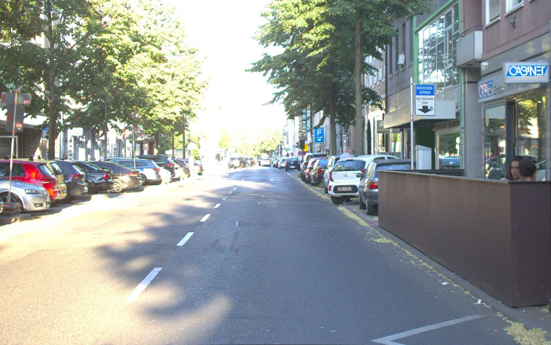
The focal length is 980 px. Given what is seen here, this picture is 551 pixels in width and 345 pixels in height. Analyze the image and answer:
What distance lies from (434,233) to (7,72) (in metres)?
25.3

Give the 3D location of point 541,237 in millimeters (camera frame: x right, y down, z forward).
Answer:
(2654, 668, 9727)

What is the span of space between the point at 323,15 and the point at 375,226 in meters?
13.4

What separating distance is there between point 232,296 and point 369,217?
1377 cm

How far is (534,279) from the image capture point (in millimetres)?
9709

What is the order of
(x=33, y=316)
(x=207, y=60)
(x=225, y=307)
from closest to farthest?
(x=33, y=316) < (x=225, y=307) < (x=207, y=60)

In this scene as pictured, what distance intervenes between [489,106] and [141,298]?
2420 cm

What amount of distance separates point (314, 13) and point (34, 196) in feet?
42.1

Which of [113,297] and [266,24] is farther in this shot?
[266,24]

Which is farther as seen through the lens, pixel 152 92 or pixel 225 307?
pixel 152 92

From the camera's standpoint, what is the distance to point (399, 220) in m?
19.1

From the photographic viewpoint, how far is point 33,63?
37.5 metres

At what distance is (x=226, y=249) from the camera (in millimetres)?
15272

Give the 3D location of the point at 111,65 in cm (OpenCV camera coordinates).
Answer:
(-630, -400, 3814)

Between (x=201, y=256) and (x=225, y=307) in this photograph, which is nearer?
(x=225, y=307)

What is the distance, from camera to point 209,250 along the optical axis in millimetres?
15021

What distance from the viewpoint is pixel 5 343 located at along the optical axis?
7.92 m

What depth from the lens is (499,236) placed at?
1058 centimetres

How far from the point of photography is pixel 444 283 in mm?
12013

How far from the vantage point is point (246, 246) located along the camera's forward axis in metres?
15.9

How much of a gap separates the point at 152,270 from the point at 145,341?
15.1 feet

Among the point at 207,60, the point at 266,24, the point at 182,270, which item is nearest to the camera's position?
the point at 182,270

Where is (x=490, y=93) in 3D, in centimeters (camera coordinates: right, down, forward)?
(651, -225, 2946)
